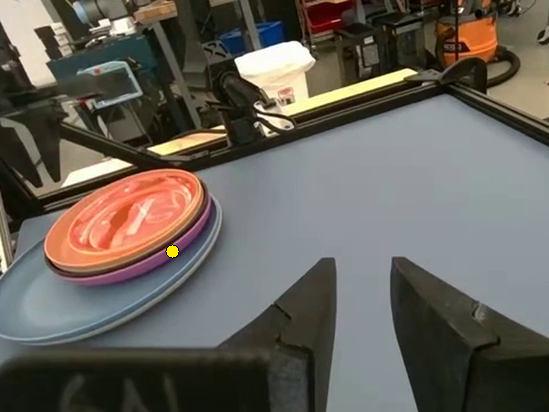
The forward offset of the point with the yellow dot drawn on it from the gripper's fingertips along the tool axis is 25 cm.
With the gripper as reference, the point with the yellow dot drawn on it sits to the left.
